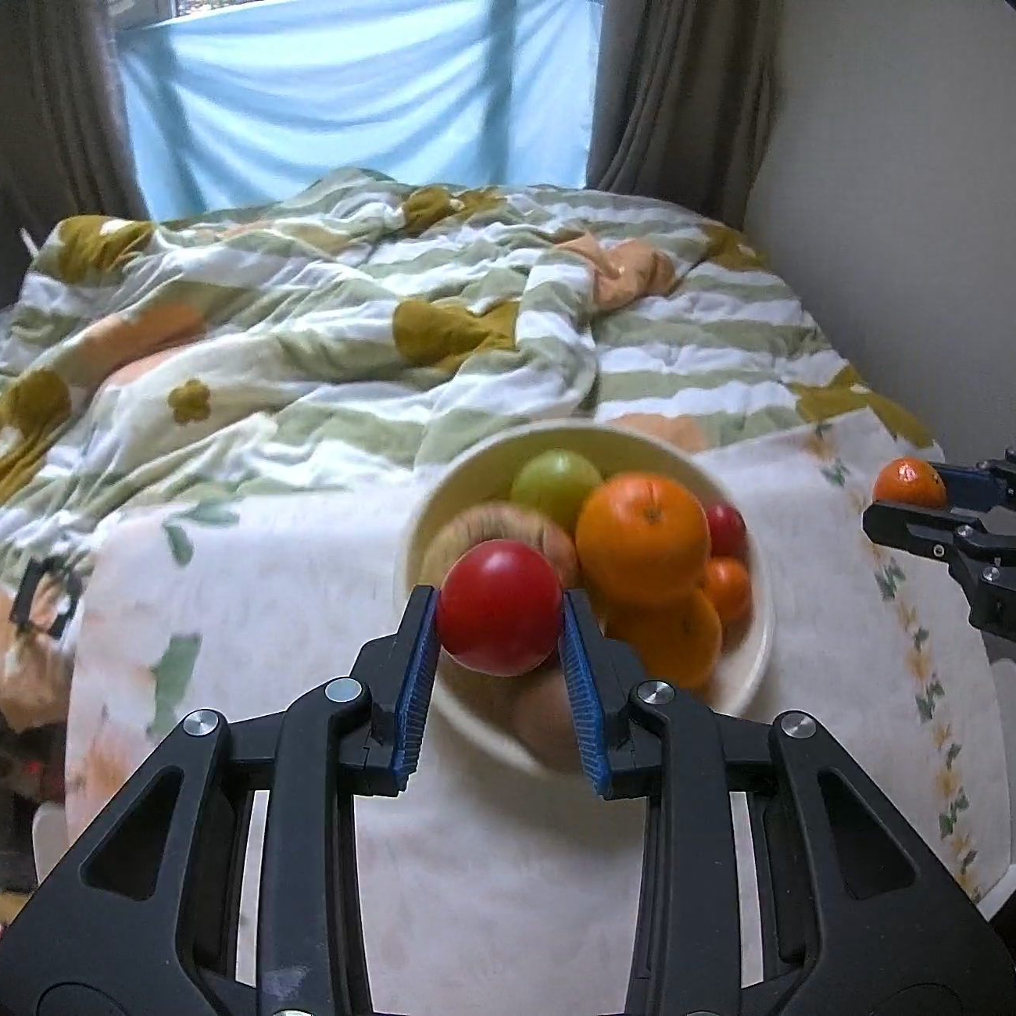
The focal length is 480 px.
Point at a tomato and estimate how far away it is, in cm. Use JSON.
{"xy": [497, 612], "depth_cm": 10.4}
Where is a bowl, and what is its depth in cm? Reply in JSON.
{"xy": [484, 474], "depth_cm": 27.8}
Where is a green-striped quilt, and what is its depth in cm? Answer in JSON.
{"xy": [345, 333], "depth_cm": 60.8}
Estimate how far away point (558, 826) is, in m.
0.19
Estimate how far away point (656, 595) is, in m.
0.18
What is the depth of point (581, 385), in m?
0.58
